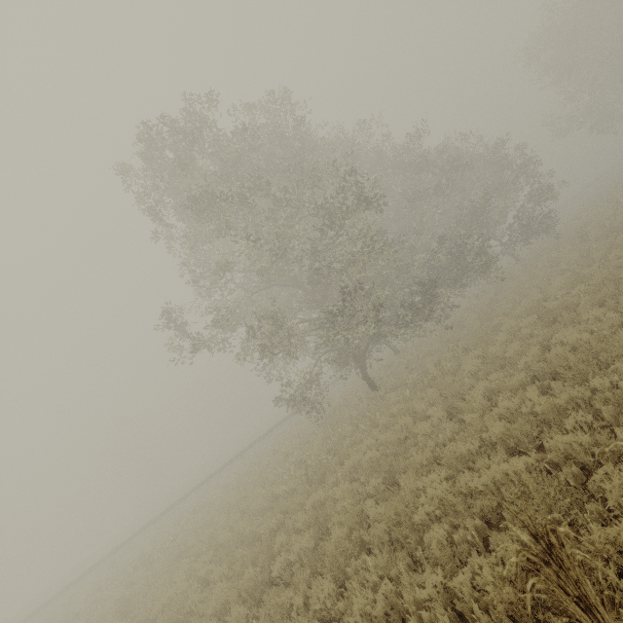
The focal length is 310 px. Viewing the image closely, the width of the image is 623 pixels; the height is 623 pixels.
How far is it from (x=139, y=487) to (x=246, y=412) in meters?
26.9

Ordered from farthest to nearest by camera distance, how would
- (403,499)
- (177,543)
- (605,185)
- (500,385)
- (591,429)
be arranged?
(605,185) > (177,543) > (500,385) > (403,499) > (591,429)

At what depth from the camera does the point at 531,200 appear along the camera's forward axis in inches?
939

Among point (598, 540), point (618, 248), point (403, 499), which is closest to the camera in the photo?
point (598, 540)

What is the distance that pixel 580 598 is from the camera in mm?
2828

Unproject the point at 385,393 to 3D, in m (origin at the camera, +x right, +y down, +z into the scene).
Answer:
(3.84, 4.24, 16.06)

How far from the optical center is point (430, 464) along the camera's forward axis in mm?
7766

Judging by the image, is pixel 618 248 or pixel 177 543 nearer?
pixel 618 248

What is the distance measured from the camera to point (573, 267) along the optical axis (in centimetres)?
1488

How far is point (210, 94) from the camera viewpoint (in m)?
14.0

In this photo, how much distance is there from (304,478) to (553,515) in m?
8.85

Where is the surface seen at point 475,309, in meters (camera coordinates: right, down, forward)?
(10.82, -0.16, 20.55)

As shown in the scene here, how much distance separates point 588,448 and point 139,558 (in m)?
21.8

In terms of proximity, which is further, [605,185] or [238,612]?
[605,185]

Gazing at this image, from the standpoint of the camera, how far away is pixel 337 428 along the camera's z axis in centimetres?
1515

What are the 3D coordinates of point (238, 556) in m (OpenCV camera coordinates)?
(-2.33, 7.88, 10.02)

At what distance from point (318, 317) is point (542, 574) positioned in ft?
46.7

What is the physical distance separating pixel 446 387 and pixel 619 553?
7.51 meters

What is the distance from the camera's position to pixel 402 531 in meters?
6.02

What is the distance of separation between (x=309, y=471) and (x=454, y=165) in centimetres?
1871

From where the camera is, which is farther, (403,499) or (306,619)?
(403,499)

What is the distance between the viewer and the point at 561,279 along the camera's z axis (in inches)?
556

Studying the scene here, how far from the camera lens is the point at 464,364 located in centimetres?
1162
